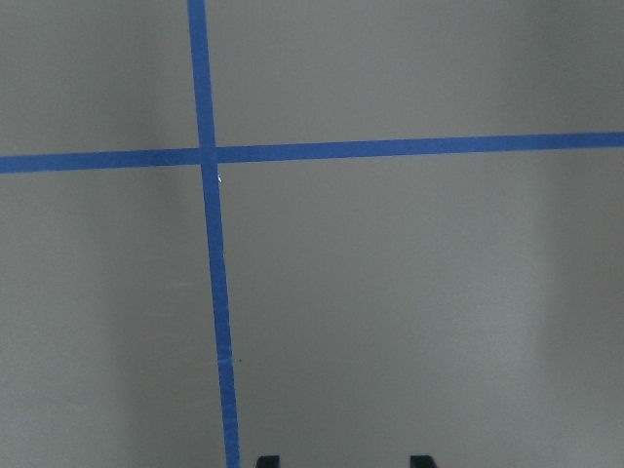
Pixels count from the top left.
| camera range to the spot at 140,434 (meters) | 0.31 |
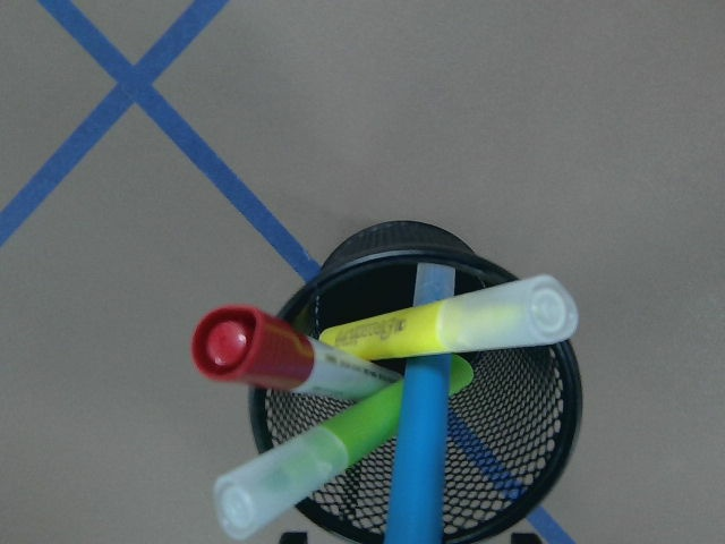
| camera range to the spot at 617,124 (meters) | 0.22 |
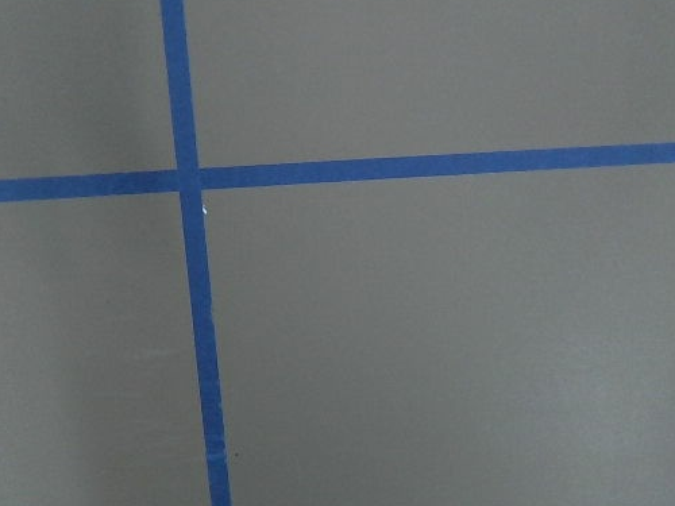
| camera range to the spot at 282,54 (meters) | 0.29 |
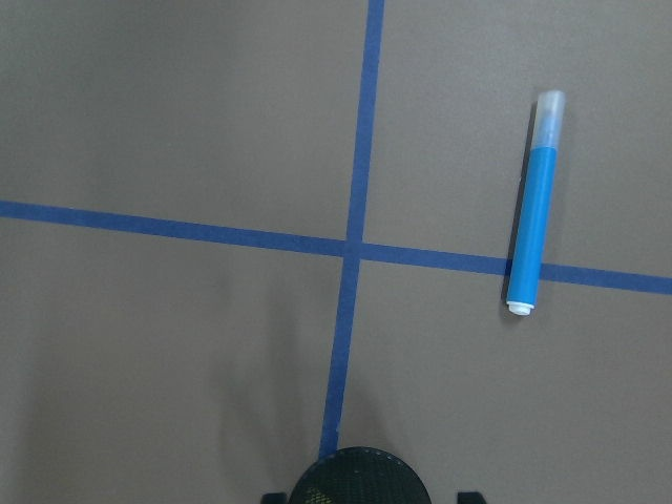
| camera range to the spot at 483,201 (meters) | 0.29 |
